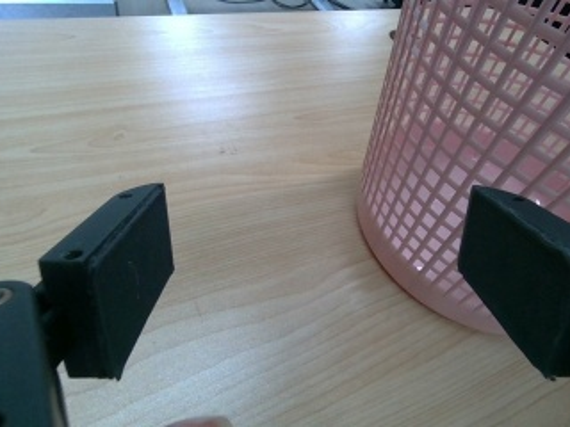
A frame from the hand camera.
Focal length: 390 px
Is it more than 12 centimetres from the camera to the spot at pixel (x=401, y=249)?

yep

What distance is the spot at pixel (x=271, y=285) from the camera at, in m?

0.251 metres

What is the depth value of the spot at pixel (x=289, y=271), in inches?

10.2 inches

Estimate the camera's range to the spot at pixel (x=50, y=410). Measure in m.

0.047 metres

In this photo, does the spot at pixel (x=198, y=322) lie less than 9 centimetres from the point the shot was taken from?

nope

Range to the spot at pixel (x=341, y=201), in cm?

30.7 centimetres

